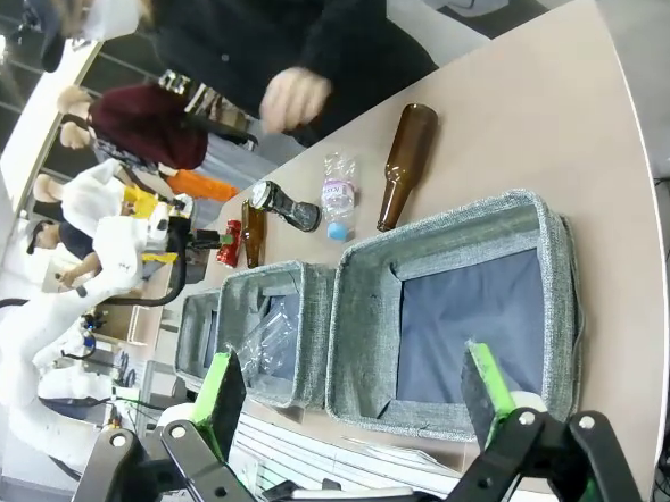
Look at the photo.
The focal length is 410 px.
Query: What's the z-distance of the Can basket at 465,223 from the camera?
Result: approximately 0.408 metres
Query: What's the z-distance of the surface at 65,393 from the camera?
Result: approximately 1.905 metres
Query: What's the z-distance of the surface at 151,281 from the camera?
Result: approximately 2.612 metres
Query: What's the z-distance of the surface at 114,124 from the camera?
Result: approximately 1.843 metres
